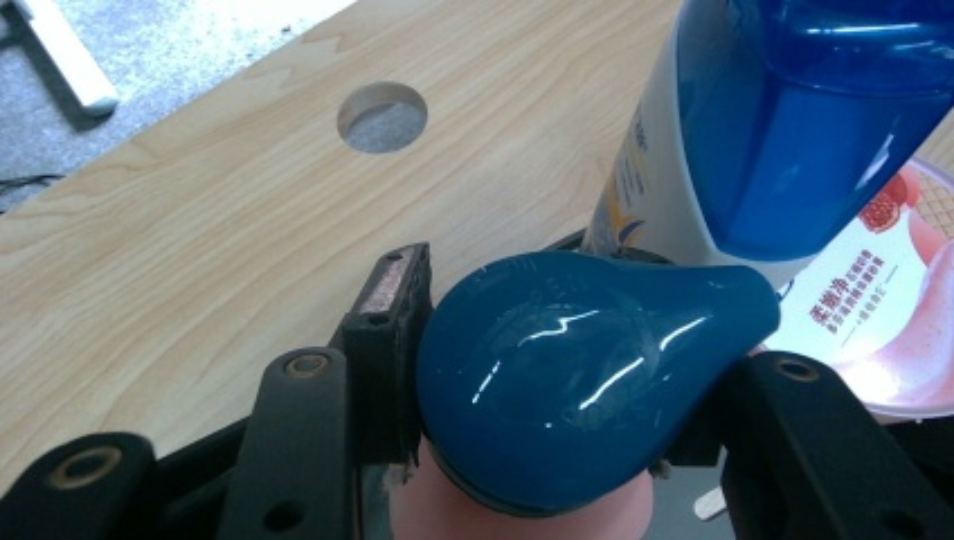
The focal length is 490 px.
Query: If the glossy teal cap at pixel (x=581, y=343) is struck on the side facing away from the bottle at pixel (x=799, y=93), which way does it get knocked from the camera's view, right or left?
Result: right
Query: If the bottle at pixel (x=799, y=93) slid steadily leftward across the picture while the glossy teal cap at pixel (x=581, y=343) stayed put, would their side-to-side gap shrink at first?
Result: yes
